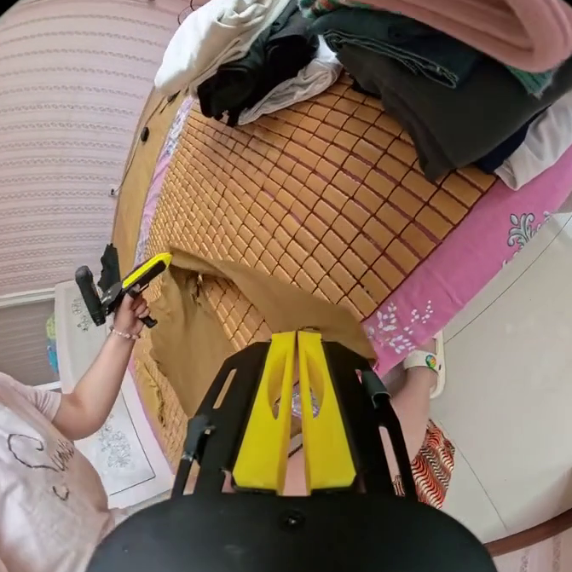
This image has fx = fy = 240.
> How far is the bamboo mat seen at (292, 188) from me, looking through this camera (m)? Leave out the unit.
0.364
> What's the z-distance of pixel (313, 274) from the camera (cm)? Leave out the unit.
34.0
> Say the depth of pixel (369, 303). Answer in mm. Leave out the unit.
280
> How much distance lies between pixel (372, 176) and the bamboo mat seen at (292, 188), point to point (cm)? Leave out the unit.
13.1
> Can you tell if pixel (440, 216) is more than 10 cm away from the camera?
Yes.
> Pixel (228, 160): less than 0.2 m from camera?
No.
